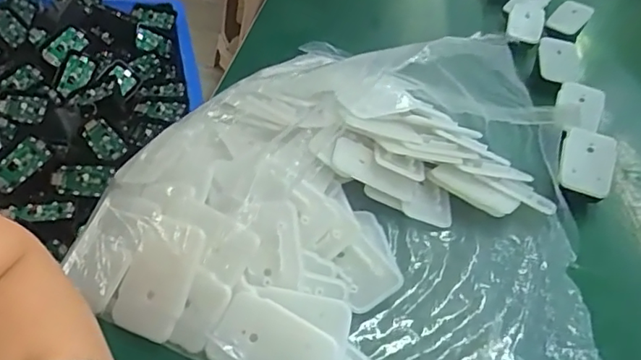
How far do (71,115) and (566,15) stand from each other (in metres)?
0.611

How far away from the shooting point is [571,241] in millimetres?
422

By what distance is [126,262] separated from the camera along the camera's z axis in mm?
338

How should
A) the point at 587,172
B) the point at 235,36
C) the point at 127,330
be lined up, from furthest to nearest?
the point at 235,36
the point at 587,172
the point at 127,330

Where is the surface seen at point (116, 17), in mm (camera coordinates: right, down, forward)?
(-294, -234, 796)

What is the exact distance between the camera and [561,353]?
13.28 inches

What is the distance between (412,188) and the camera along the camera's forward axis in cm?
41.8

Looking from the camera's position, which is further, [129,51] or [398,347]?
[129,51]

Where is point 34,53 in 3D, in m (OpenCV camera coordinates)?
(-0.373, -0.165, 0.723)

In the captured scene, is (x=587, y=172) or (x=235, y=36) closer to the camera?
(x=587, y=172)

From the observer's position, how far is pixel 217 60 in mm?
1794

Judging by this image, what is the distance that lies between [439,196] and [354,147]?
3.01 inches

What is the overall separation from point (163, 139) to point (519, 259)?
0.893 feet

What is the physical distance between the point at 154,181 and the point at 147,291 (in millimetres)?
85

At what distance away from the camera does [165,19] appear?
832mm

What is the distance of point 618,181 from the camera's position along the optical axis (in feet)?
1.608

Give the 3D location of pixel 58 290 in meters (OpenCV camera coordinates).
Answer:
(-0.133, 0.056, 0.281)

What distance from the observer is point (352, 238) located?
14.75 inches

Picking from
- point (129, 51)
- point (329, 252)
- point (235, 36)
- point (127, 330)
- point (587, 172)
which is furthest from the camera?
point (235, 36)

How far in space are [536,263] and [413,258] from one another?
89mm

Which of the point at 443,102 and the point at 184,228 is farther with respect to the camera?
the point at 443,102

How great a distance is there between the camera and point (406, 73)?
423 mm

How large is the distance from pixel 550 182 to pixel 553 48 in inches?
8.60
